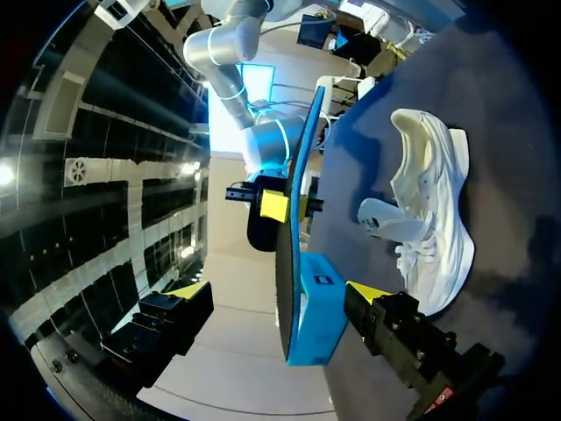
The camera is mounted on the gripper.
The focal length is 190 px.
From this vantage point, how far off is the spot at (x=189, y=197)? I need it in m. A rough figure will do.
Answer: Close to 6.5 m.
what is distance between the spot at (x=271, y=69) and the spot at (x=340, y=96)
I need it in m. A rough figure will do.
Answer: It's about 0.8 m.
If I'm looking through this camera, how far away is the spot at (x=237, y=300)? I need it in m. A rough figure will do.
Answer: 2.4 m or so.
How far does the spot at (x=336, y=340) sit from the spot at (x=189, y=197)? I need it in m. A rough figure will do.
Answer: It's about 7.1 m.
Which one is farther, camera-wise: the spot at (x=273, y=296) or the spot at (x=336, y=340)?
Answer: It's the spot at (x=273, y=296).
